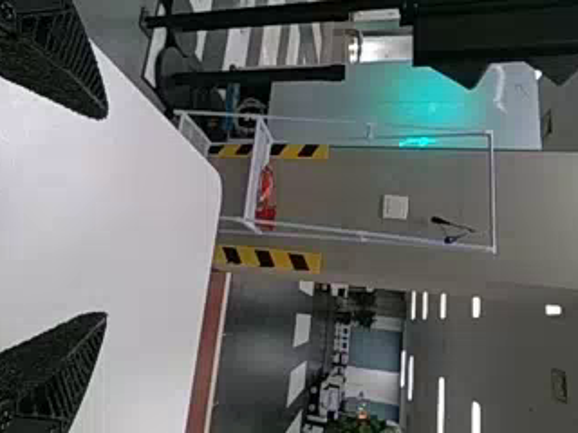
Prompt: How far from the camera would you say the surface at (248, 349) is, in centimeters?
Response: 388.5 cm

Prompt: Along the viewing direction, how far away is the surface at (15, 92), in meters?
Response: 0.236 m

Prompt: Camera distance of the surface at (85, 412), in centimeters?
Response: 32.2 cm

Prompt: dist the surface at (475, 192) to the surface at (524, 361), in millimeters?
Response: 3102 mm

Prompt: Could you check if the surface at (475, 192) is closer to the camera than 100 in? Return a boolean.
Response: true

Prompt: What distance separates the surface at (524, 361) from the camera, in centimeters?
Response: 420.3 cm

